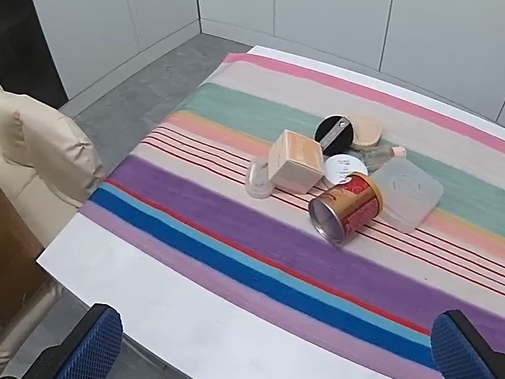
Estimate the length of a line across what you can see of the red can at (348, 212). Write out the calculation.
Physical span ≈ 5.2 cm
Edge pixels: (331, 188), (360, 228)
Span in the image = sqrt((360 - 331)^2 + (228 - 188)^2) = 49 px
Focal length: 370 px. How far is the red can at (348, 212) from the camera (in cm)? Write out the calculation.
Distance from the camera = focal length * physical span / span in the image = 370 * 5.2 / 49 = 39.3 cm
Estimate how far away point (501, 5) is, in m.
0.84
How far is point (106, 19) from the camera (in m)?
1.18
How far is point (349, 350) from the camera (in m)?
0.33
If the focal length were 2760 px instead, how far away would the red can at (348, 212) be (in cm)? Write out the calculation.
Distance from the camera = focal length * physical span / span in the image = 2760 * 5.2 / 49 = 292.9 cm
